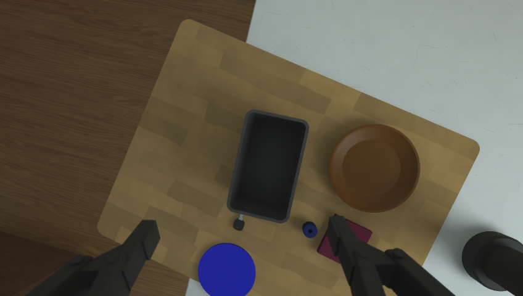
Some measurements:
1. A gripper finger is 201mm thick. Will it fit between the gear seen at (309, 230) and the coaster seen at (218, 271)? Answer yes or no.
No.
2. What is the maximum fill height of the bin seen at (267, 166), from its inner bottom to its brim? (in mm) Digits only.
83
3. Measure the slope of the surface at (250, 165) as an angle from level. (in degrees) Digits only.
0
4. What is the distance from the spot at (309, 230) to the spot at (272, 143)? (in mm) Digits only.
164
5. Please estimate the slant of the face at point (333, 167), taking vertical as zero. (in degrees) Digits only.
62
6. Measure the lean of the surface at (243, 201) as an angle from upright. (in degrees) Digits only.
0
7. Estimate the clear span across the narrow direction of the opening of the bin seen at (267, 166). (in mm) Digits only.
81
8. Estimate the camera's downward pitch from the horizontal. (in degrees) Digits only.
86
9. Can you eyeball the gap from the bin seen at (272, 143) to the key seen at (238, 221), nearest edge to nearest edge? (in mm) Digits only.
9
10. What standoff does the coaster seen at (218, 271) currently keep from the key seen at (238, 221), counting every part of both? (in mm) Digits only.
27
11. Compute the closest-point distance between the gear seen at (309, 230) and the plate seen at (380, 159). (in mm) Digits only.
62
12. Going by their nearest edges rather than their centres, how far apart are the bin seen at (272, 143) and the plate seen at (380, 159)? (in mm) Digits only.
52
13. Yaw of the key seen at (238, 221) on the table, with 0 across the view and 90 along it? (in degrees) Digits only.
70
